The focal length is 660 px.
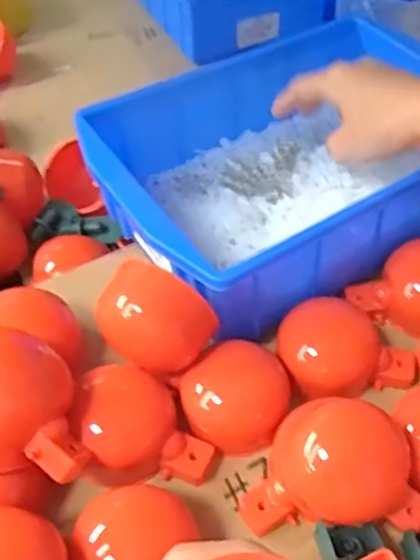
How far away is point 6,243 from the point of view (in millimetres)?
520

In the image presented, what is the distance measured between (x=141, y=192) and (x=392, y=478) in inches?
8.14

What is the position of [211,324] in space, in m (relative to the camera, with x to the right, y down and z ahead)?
(0.001, 0.024, 0.348)

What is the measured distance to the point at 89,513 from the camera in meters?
0.314

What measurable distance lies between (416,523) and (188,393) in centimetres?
13.8

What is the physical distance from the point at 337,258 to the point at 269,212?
0.223 feet

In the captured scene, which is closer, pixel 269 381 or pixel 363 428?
pixel 363 428

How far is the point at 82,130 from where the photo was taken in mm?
425

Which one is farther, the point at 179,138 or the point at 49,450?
the point at 179,138

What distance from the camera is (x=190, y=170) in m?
0.491

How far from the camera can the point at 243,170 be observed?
455 mm

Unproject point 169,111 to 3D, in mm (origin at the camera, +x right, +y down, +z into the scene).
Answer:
(-28, -120, 487)

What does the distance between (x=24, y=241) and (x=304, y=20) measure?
1.346 ft

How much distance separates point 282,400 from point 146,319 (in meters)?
0.089

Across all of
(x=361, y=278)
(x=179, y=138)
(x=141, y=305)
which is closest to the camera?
(x=141, y=305)

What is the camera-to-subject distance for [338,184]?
443 mm

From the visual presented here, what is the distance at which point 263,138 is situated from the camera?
1.661ft

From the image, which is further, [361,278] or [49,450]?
[361,278]

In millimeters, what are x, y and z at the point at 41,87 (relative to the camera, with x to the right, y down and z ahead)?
(-167, -192, 694)

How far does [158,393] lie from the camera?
0.358 metres

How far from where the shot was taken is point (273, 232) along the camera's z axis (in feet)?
1.360

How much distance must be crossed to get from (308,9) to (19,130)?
13.07 inches

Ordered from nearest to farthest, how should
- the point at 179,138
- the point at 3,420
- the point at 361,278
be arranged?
the point at 3,420
the point at 361,278
the point at 179,138
